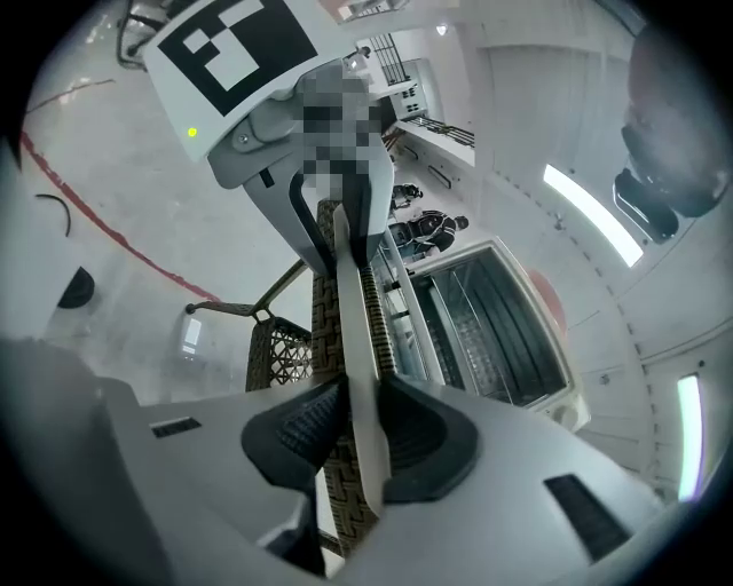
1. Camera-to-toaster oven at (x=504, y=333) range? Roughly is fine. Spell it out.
thirty-seven centimetres
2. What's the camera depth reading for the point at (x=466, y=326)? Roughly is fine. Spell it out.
forty-nine centimetres
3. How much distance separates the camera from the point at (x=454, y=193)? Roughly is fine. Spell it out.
three hundred eighty centimetres
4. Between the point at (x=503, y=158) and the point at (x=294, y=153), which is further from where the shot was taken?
the point at (x=503, y=158)
